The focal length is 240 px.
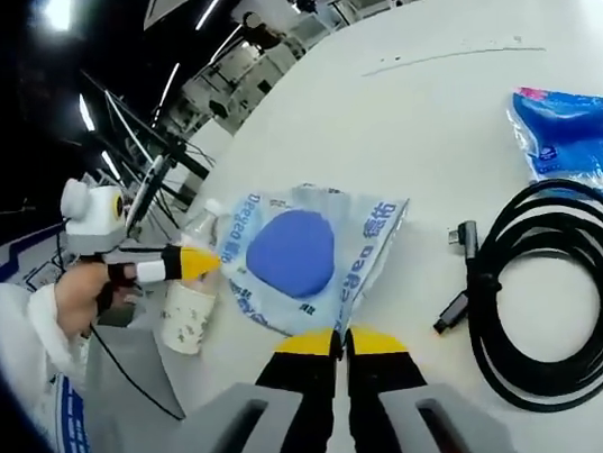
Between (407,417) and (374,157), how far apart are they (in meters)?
0.204

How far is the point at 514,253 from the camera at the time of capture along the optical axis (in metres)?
0.085

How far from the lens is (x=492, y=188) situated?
11.6cm

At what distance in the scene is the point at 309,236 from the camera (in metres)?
0.186

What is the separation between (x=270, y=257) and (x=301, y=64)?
753 mm

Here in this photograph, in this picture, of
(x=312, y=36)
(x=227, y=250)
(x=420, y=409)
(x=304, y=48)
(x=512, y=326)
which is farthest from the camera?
(x=304, y=48)

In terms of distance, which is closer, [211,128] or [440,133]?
[440,133]

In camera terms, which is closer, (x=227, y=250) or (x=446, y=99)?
(x=446, y=99)

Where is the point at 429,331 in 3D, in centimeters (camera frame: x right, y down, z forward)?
(6.9, 5.9, 10.9)

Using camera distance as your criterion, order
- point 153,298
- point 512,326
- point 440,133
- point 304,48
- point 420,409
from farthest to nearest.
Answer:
point 304,48
point 153,298
point 440,133
point 512,326
point 420,409

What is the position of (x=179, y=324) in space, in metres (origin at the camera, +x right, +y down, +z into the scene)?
(-0.137, 0.105, 0.219)

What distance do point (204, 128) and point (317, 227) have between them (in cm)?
205.8

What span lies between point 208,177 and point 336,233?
0.554m

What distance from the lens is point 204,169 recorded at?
2.320ft

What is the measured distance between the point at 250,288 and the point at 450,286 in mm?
168

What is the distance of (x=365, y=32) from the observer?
0.494 metres

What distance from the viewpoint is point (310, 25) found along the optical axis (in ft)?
6.610

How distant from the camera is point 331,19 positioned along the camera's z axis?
198.7cm

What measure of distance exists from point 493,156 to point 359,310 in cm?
14.6

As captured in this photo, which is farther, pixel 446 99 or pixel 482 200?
pixel 446 99

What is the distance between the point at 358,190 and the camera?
0.199m

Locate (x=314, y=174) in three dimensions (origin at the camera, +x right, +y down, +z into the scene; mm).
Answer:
(14, -57, 258)

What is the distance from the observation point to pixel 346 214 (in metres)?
0.168
